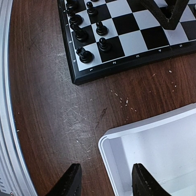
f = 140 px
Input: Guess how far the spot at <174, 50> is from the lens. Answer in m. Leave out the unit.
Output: 0.158
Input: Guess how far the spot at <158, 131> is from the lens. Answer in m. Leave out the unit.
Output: 0.171
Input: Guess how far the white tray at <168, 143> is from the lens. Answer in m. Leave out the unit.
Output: 0.167
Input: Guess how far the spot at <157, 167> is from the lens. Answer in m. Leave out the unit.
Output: 0.168
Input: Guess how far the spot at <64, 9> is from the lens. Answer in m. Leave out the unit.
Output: 0.194
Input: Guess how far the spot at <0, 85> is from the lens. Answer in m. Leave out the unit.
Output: 0.236
